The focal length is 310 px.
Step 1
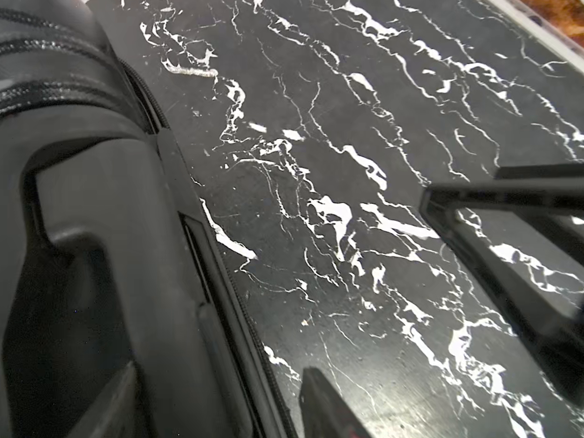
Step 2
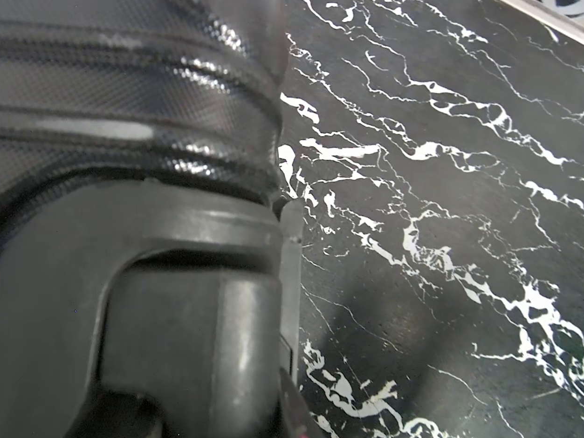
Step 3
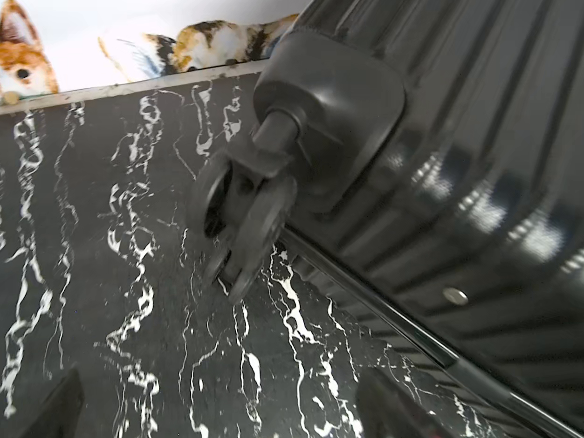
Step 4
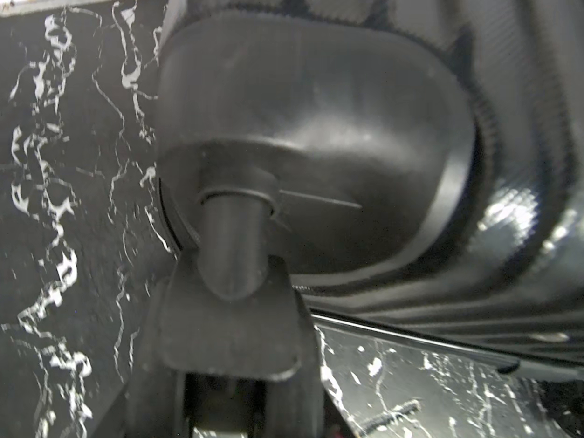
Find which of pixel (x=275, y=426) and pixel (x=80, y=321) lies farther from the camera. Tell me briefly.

Of pixel (x=275, y=426) and pixel (x=80, y=321), the one sitting further away is pixel (x=80, y=321).

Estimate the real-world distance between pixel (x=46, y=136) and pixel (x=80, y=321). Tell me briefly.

A string stretched from pixel (x=46, y=136) to pixel (x=80, y=321) would measure 16.3 centimeters.

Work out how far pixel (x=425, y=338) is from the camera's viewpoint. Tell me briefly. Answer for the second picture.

From the lens, pixel (x=425, y=338) is about 30.5 centimeters away.

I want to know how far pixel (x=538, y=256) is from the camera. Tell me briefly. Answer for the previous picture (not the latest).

Pixel (x=538, y=256) appears at a camera distance of 13.8 centimeters.

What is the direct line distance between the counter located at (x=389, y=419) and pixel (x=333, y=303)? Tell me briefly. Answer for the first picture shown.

Straight-line distance, the counter located at (x=389, y=419) to pixel (x=333, y=303): 8.5 centimeters.

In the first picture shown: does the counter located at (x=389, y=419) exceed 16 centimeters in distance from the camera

yes

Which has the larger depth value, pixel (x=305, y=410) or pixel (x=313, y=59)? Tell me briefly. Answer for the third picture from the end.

Between pixel (x=305, y=410) and pixel (x=313, y=59), the greater distance from the camera belongs to pixel (x=313, y=59).

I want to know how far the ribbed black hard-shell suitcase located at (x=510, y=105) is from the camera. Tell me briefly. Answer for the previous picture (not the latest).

The camera is separated from the ribbed black hard-shell suitcase located at (x=510, y=105) by 15.7 centimeters.

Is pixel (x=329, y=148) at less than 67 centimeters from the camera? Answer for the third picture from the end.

yes

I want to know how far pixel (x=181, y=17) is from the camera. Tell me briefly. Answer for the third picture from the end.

In camera coordinates, pixel (x=181, y=17) has a depth of 5.7 centimeters.

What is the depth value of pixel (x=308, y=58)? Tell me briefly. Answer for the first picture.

Pixel (x=308, y=58) sits 31.7 centimeters from the camera.

